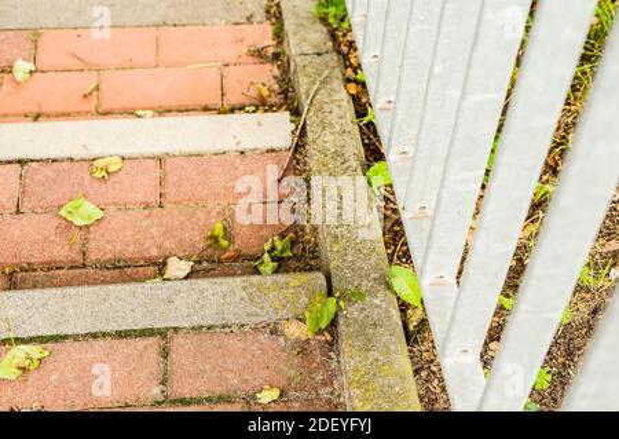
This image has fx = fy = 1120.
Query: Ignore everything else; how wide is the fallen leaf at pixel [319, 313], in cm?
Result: 3.3
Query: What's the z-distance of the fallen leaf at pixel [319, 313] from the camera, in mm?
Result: 1365
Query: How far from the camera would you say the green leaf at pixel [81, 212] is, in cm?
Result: 153.0
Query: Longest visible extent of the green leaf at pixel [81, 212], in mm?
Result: 57
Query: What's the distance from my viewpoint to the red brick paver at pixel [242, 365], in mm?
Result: 1362
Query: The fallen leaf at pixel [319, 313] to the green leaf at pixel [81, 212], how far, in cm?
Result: 38.3
